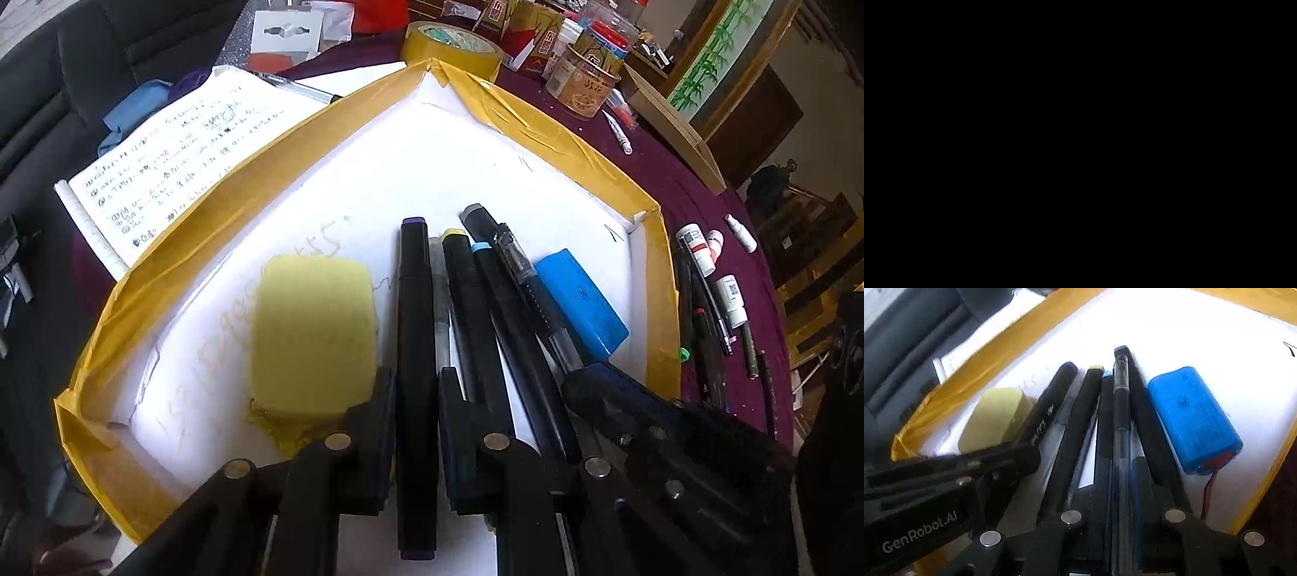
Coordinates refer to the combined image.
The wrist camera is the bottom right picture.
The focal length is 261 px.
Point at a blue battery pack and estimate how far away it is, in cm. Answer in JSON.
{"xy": [1194, 419], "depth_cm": 13.9}
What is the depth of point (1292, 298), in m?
0.168
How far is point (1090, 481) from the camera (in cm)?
14.4
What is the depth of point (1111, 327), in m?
0.239
